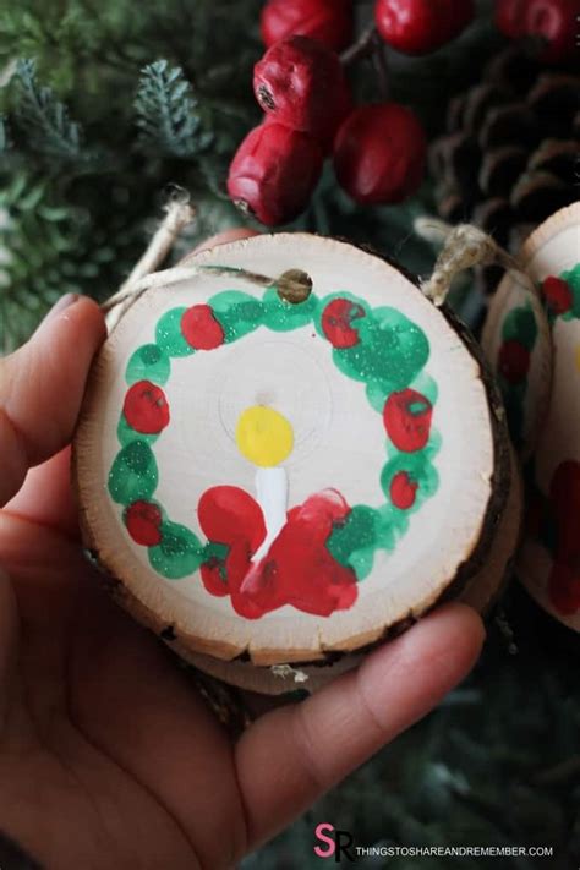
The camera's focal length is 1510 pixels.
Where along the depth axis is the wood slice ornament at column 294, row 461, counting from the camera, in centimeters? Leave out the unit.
28
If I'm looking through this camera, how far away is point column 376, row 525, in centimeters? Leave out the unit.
27
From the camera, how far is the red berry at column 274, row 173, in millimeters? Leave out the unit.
285
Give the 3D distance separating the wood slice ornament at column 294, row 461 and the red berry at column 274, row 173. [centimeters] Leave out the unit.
5
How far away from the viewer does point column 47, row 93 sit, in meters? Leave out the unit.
0.30
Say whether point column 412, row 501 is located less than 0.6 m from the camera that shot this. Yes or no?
yes
